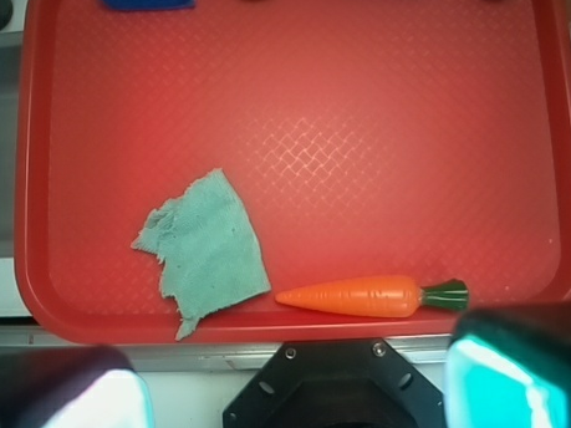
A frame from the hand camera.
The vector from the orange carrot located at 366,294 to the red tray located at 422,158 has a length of 10.9 centimeters.
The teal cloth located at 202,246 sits 28.8 centimeters from the camera.
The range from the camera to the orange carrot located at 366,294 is 27.5 centimeters.
